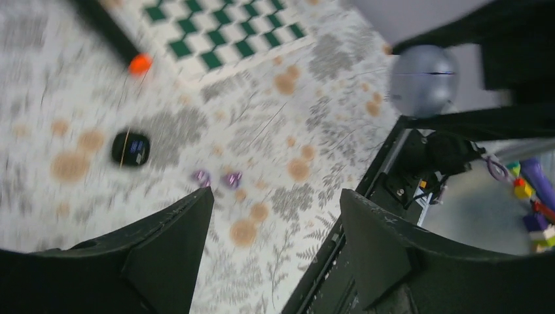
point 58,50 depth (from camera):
0.386 meters
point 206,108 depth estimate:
0.453 meters
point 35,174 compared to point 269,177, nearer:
point 35,174
